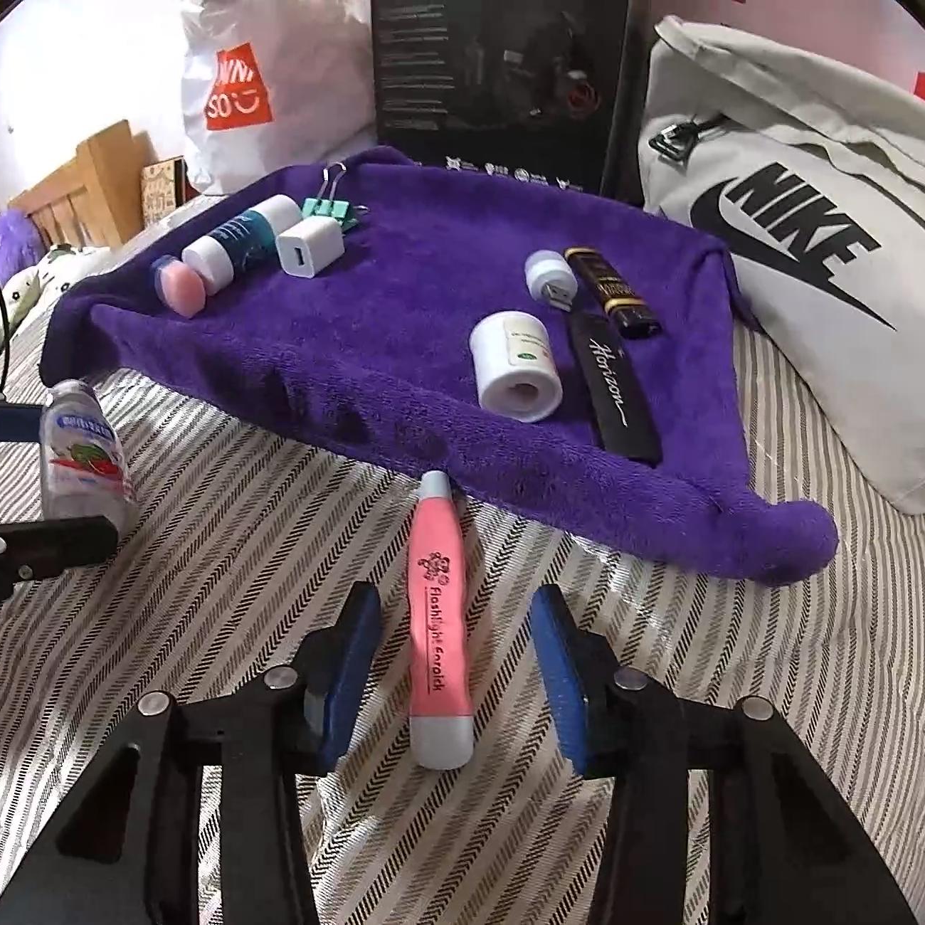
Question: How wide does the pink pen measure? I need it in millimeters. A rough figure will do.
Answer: 15 mm

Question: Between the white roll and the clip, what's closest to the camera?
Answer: the white roll

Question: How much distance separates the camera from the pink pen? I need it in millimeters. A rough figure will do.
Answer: 114 mm

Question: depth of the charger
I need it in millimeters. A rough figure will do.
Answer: 202 mm

